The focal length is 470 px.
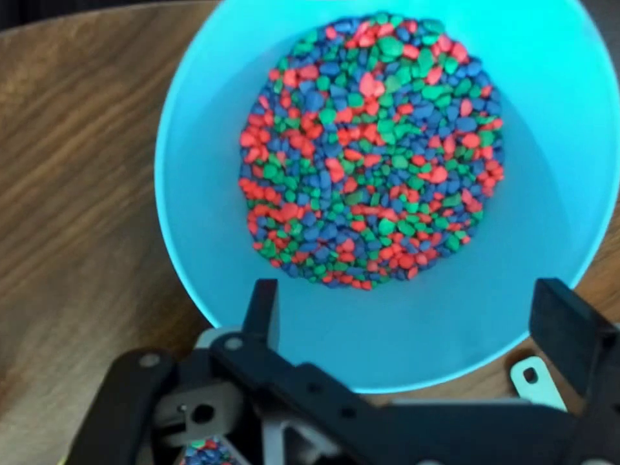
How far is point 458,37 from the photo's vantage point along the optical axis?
208 millimetres

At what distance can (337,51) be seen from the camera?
20.7cm

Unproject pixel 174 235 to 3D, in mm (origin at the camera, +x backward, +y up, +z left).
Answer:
(-177, -1, 50)

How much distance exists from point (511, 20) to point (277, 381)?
0.167 meters

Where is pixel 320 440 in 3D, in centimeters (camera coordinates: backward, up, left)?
(-8.1, -3.6, -0.2)

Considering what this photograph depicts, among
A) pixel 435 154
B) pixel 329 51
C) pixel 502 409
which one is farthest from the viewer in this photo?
pixel 435 154

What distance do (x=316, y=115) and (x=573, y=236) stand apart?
0.403 feet

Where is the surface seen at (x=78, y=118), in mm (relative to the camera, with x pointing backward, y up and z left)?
(-221, 52, 106)

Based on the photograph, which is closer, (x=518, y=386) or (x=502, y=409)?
(x=502, y=409)

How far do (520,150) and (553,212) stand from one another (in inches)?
1.30

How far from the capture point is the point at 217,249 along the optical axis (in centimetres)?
20.7

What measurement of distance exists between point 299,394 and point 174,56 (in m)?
0.176

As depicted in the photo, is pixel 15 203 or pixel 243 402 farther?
pixel 15 203

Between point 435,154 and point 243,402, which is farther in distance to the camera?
point 435,154

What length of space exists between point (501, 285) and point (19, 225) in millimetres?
236

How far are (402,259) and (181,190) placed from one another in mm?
121

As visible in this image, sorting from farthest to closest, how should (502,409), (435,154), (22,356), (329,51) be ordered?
(22,356) → (435,154) → (329,51) → (502,409)

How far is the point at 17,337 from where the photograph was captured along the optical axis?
0.259 meters

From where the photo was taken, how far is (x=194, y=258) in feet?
0.619

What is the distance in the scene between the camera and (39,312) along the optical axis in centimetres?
25.5

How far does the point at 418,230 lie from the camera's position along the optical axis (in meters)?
0.242

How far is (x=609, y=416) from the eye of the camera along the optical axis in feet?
0.269

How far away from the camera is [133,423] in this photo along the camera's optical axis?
0.089 m
